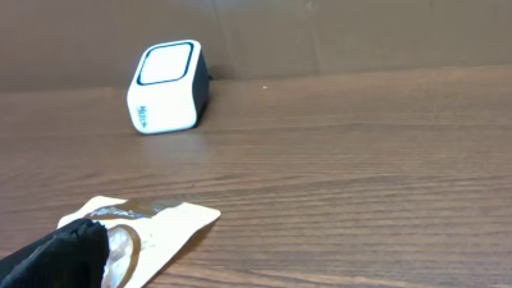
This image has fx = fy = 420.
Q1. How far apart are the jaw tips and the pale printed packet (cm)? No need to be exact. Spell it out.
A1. thirty-five centimetres

